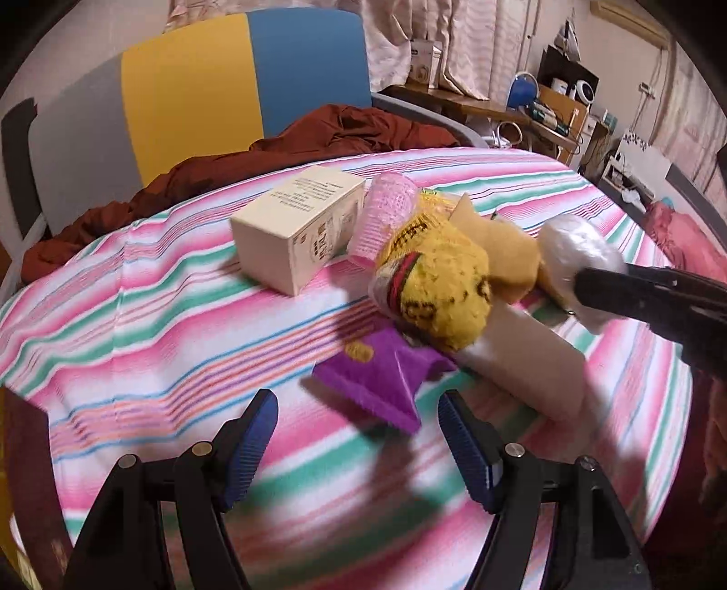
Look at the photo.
Question: Could you check which is nearer to the camera, the point at [404, 395] or the point at [305, 112]?
Answer: the point at [404, 395]

Question: The point at [415, 115] and the point at [296, 513]: which of them is farther from the lens?
Answer: the point at [415, 115]

Question: Quick one: depth of the point at [547, 469]? (in inches)
Answer: roughly 2.5 inches

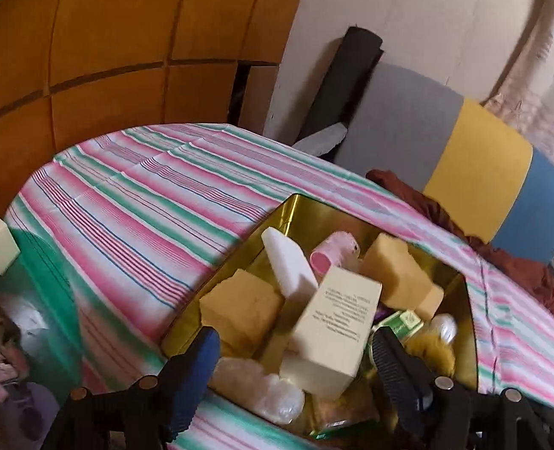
Question: Could you check which is nearer to the camera, the point at [173, 298] or the point at [167, 343]?
Answer: the point at [167, 343]

Question: The point at [72, 243] and the point at [352, 351]: which of them is farther from the lens?
Answer: the point at [72, 243]

Question: Quick one: depth of the point at [177, 185]? (in inches)
Answer: roughly 15.6 inches

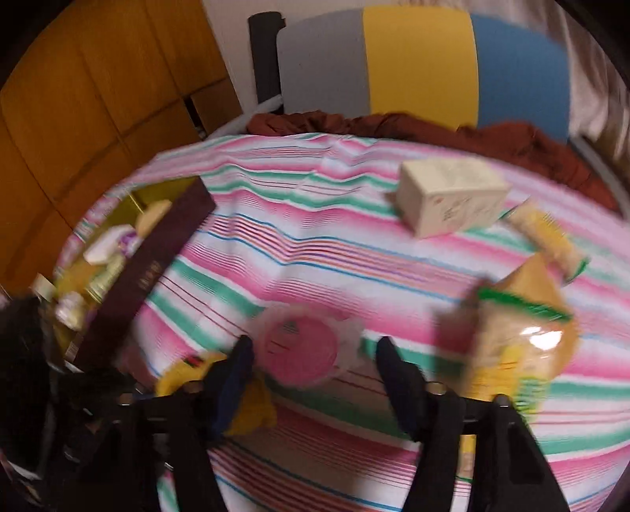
Question: Could you check which is nearer to the camera, the point at [394, 282] or the point at [320, 418]?
Answer: the point at [320, 418]

Question: The point at [185, 112] and the point at [440, 197]: which of them is farther from the lens?
Answer: the point at [185, 112]

Question: Quick one: depth of the point at [128, 288]? (in inches)
Answer: roughly 7.8 inches

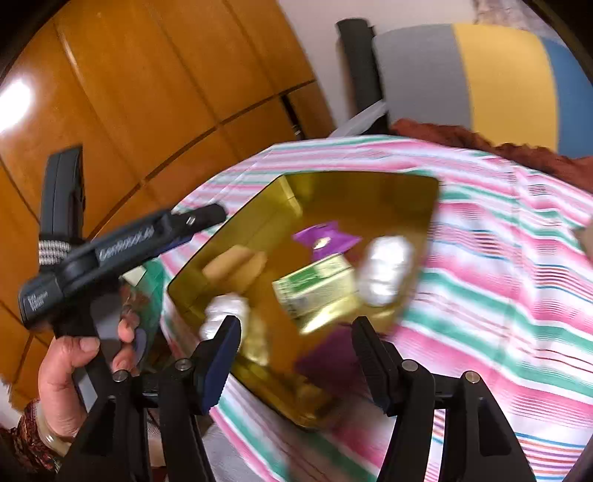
Question: Could you check which is nearer to the camera, the point at [347, 127] or the point at [410, 225]?
Answer: the point at [410, 225]

Question: The point at [314, 379] and the point at [337, 97]: which of them is farther from the lens?
Answer: the point at [337, 97]

Question: Quick one: depth of the point at [390, 252]? (in inches)
Answer: roughly 7.2 inches

